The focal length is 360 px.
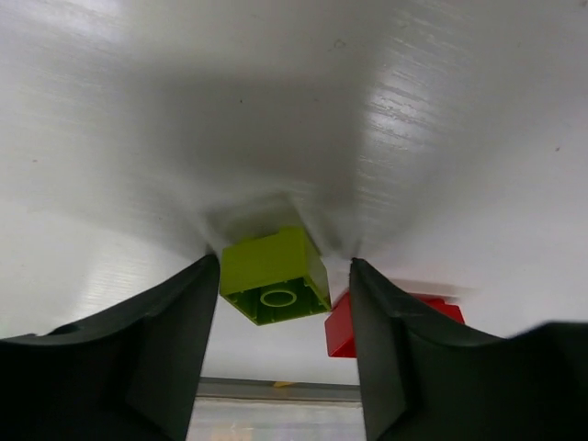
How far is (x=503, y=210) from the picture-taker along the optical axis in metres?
0.132

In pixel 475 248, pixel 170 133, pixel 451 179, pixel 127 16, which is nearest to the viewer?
pixel 127 16

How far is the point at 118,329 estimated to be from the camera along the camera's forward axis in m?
0.071

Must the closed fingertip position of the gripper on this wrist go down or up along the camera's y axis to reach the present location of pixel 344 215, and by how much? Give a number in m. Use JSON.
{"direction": "up", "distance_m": 0.020}

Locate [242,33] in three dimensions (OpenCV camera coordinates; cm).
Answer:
(-1.1, -4.1, 7.8)

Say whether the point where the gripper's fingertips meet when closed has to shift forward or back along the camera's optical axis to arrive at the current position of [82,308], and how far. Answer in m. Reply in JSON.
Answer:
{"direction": "forward", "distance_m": 0.026}

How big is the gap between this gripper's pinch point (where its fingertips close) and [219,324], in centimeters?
7.3

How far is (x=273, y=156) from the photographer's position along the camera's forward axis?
0.348 ft

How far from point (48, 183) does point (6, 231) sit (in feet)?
0.114

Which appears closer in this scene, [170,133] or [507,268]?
[170,133]

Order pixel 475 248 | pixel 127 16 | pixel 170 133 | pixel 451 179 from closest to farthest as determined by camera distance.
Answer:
pixel 127 16
pixel 170 133
pixel 451 179
pixel 475 248

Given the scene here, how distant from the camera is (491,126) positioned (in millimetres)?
101

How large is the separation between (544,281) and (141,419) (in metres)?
0.190

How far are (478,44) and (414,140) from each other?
0.028m

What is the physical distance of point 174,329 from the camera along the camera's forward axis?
0.313ft

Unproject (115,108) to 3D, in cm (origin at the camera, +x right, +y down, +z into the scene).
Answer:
(-4.5, -2.9, 9.1)

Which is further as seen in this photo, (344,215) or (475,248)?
(475,248)

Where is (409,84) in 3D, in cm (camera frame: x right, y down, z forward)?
(2.9, -3.5, 9.0)

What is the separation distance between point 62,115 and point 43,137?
1.1 centimetres

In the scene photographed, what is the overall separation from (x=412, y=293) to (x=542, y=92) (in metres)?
0.113

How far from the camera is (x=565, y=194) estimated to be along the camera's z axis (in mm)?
126

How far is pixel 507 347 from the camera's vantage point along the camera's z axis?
0.040 metres

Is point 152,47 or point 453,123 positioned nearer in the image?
point 152,47

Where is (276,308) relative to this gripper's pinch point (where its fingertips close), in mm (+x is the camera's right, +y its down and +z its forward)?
(-1, 18, 1)

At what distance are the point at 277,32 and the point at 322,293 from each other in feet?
0.291

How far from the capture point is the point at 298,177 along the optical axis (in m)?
0.113

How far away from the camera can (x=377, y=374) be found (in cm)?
9.2
